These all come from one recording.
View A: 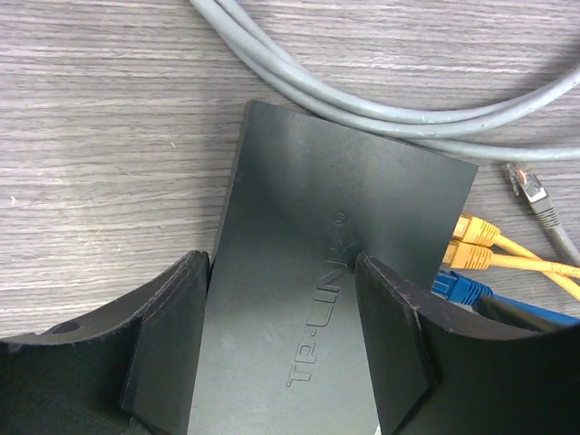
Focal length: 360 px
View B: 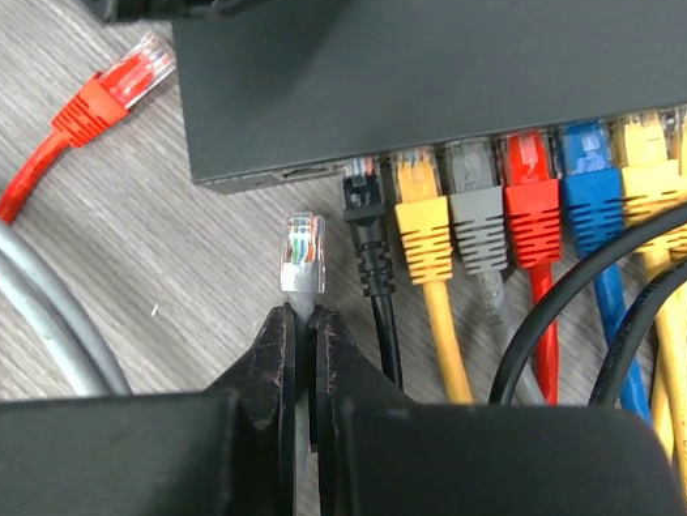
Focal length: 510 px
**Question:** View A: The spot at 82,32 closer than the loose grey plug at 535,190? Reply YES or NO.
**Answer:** YES

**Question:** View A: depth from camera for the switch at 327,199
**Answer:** 13.9 cm

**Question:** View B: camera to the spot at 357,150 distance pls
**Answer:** 12.8 cm

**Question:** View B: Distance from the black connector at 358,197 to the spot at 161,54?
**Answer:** 7.4 cm

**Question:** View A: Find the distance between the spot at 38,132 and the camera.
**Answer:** 13.7 cm

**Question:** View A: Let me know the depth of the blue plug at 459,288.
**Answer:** 17.2 cm

